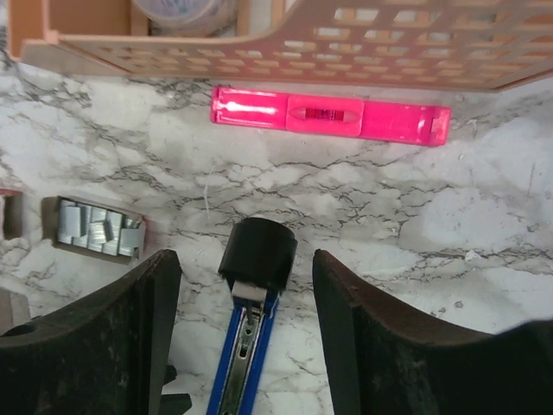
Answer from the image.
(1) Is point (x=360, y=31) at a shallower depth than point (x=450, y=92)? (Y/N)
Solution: Y
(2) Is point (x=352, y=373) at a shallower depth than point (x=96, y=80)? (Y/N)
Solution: Y
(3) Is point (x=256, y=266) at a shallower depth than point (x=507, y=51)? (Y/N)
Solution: N
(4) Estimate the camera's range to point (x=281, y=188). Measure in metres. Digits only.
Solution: 0.274
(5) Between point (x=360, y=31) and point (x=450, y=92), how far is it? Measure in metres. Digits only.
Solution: 0.135
